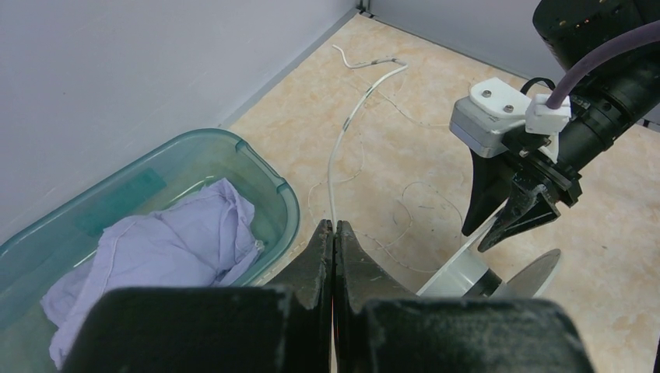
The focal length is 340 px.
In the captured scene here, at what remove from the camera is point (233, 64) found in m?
0.602

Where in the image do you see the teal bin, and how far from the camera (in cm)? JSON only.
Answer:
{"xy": [275, 181], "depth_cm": 45.7}

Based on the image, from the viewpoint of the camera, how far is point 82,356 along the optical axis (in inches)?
1.22

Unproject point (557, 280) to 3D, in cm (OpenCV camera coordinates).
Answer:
(31.0, 13.1, 46.4)

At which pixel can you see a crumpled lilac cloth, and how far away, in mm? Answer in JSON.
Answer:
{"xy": [171, 249], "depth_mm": 398}

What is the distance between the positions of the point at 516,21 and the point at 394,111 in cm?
32.3

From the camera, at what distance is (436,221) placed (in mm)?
514

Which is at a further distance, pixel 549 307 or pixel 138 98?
pixel 138 98

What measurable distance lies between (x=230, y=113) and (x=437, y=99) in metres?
0.397

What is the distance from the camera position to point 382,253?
488mm

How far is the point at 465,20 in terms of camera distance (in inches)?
28.90

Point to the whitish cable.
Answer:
(345, 126)

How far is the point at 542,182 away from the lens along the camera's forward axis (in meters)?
0.247

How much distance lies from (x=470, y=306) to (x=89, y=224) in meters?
0.562

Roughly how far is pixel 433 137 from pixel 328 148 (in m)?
0.186

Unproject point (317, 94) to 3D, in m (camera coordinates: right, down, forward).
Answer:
(-0.034, -0.180, 0.657)

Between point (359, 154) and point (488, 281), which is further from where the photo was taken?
point (359, 154)

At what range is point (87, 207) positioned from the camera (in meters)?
0.451

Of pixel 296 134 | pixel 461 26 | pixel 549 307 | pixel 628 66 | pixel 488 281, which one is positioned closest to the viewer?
pixel 549 307

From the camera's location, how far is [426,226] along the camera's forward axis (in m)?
0.509

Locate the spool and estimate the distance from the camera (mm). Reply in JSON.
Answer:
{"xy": [475, 273], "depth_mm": 329}
